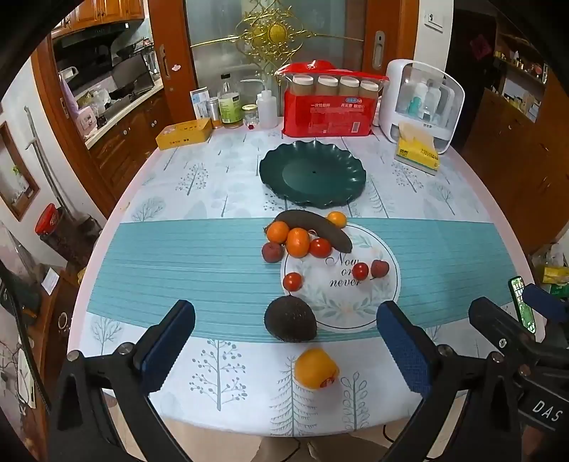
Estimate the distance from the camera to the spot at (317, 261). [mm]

Close to 358 mm.

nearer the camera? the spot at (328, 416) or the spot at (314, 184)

That would be the spot at (328, 416).

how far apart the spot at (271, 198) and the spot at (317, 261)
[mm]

approx 172 mm

